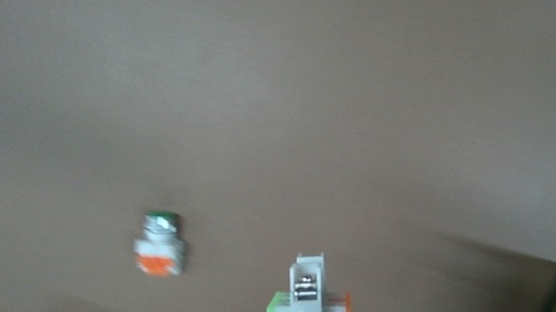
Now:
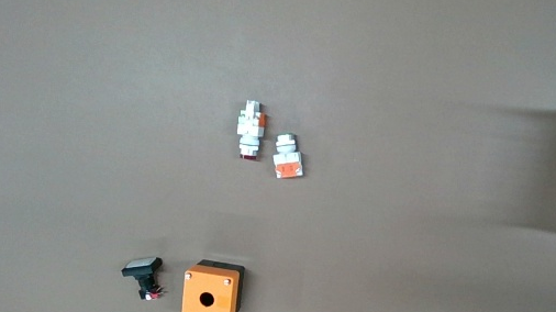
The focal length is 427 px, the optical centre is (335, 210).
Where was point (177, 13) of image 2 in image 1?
[33, 13]
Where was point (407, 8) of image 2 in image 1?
[357, 82]
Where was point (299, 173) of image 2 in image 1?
[173, 271]
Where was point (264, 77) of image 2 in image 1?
[146, 131]
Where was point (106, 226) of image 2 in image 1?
out of view
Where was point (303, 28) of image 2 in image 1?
[212, 76]
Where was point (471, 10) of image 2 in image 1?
[441, 105]
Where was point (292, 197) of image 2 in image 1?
[161, 294]
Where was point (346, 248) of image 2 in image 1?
out of view
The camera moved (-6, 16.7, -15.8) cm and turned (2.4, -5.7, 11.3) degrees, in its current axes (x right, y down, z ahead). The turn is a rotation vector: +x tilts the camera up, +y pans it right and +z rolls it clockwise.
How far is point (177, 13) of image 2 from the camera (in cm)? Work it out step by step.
In image 1: (33, 13)
Lens distortion: small
Without the rotation = (33, 13) rotated by (-2.4, 5.7, -11.3) degrees = (69, 100)
Parallax in x = 69 - 177 = -108 px
Pixels from centre = 69 - 335 = -266 px
Depth = (focal length * move right - pixels from centre * move ahead) / parallax = (427 * (-6) - (-266) * (-15.8)) / (-108) = (-2562 - 4202.8) / (-108) = -6764.8 / (-108) = 62.6 cm
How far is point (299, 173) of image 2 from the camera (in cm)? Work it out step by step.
In image 1: (173, 271)
Lens distortion: small
Without the rotation = (173, 271) rotated by (-2.4, 5.7, -11.3) degrees = (235, 313)
Parallax in y = 313 - 173 = 140 px
Pixels from centre = 313 - 210 = 103 px
Depth = (focal length * move down - pixels from centre * move ahead) / parallax = (427 * 16.7 - 103 * (-15.8)) / 140 = (7130.9 - (-1627.4)) / 140 = 8758.3 / 140 = 62.6 cm
